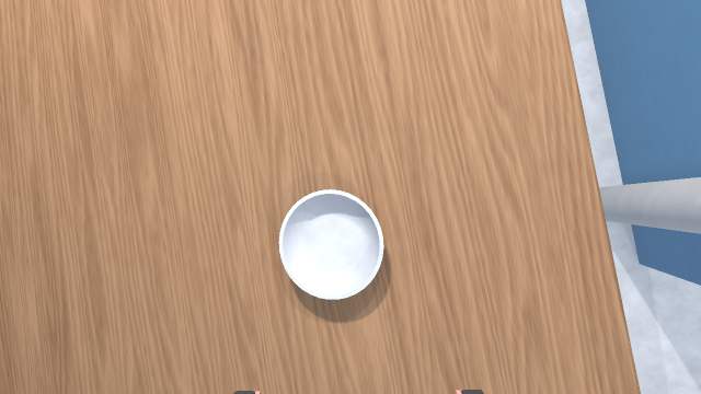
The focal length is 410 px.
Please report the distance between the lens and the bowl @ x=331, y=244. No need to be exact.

13 inches

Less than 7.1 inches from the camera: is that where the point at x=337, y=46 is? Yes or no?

no

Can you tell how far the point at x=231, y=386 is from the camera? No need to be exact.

14 inches

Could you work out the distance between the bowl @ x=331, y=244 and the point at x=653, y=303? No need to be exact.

43 inches

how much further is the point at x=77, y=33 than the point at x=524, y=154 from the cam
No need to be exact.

4 inches

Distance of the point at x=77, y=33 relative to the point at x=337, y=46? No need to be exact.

10 inches

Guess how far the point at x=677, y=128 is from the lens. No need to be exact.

30 inches

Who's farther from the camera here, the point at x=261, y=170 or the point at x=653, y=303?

the point at x=653, y=303

